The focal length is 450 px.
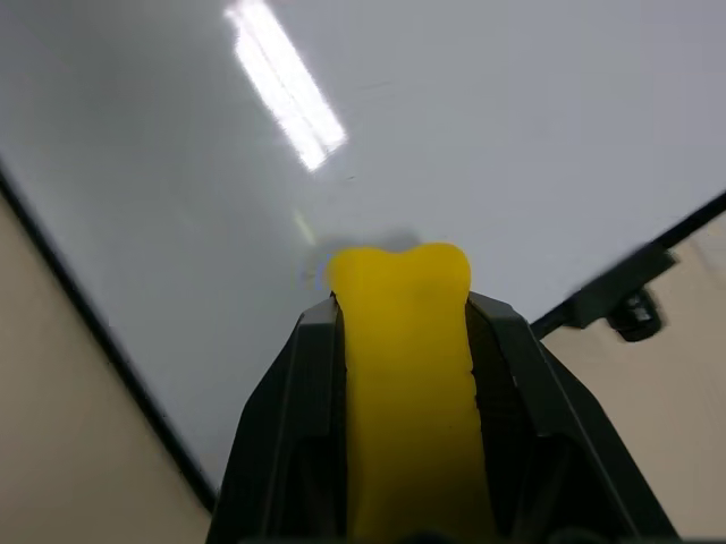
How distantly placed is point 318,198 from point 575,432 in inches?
2.96

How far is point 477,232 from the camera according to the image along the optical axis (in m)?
0.11

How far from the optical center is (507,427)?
6.7 centimetres

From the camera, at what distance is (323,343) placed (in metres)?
0.07

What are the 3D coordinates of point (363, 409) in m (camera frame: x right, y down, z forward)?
(0.001, 0.024, 0.078)

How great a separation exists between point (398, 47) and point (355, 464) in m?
0.10

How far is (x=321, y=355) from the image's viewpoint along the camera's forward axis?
0.07 metres

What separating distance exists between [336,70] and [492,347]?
0.08m

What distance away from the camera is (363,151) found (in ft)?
0.37

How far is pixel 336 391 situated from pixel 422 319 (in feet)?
0.09

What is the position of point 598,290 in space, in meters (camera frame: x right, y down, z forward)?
(0.063, 0.005, 0.115)

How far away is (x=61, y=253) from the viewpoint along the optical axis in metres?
0.09

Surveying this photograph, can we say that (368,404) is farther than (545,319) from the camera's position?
No

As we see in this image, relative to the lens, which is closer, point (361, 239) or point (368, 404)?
point (368, 404)

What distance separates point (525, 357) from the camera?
70 millimetres

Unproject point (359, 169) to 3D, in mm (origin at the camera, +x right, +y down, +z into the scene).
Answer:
(0, -26, 112)

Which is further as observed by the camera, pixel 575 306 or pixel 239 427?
pixel 575 306

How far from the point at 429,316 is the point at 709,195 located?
0.310 feet

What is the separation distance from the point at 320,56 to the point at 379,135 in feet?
0.08

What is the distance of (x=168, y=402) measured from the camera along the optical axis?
0.304ft

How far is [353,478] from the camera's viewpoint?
0.07m
